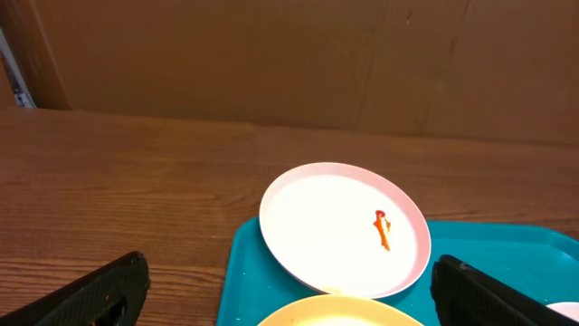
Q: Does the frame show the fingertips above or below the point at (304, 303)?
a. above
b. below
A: a
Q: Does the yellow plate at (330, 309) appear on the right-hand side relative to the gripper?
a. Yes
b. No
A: a
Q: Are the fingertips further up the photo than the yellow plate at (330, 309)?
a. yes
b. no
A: a
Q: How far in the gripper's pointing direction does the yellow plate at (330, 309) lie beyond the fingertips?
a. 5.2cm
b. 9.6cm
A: b
